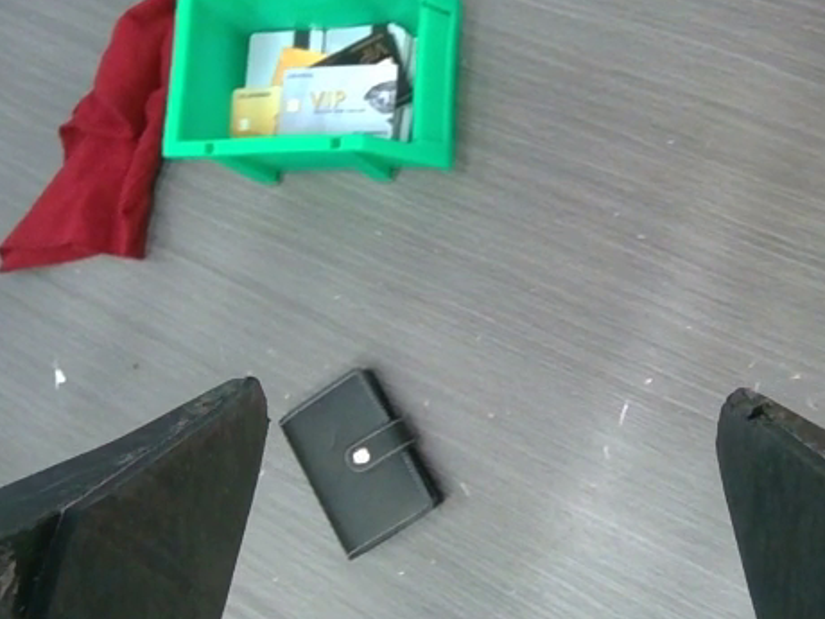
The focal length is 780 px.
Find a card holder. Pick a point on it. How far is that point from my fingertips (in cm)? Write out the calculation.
Where the fingertips would meet: at (488, 400), depth: about 14.9 cm
Card holder: at (352, 440), depth: about 50.4 cm
Forward = object depth - fingertip depth = 50.4 - 14.9 = 35.5 cm
Right of the fingertips: about -9.5 cm
Down from the fingertips: about 6.9 cm
Straight-line distance = sqrt(forward^2 + right^2 + down^2) = sqrt(35.5^2 + (-9.5)^2 + 6.9^2) = 37.4 cm
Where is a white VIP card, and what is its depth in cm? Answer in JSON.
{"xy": [336, 97], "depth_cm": 53.3}
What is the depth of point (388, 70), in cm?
52.6
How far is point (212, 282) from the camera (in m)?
0.570
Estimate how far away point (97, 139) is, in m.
0.587
